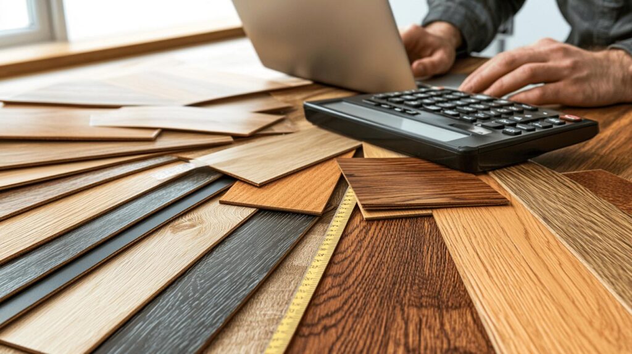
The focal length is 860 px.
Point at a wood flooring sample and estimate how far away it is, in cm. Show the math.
Position in the image: (212, 288)
Endpoints: (97, 353), (315, 216)
Apparent size = √((315 − 97)² + (353 − 216)²) = 257 px
Physical size ≈ 13.7 cm
Depth = focal length × physical size / apparent size = 860 × 13.7 / 257 = 45.8 cm
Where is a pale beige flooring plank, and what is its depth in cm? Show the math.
Position in the image: (186, 119)
Endpoints: (91, 115), (283, 117)
Apparent size = √((283 − 91)² + (117 − 115)²) = 192 px
Physical size ≈ 16.1 cm
Depth = focal length × physical size / apparent size = 860 × 16.1 / 192 = 72.1 cm
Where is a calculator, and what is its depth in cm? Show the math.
Position in the image: (452, 126)
Endpoints: (306, 113), (594, 135)
Apparent size = √((594 − 306)² + (135 − 113)²) = 289 px
Physical size ≈ 21.4 cm
Depth = focal length × physical size / apparent size = 860 × 21.4 / 289 = 63.7 cm
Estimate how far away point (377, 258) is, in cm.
48.6
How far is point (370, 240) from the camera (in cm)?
50.6
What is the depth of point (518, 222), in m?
0.518
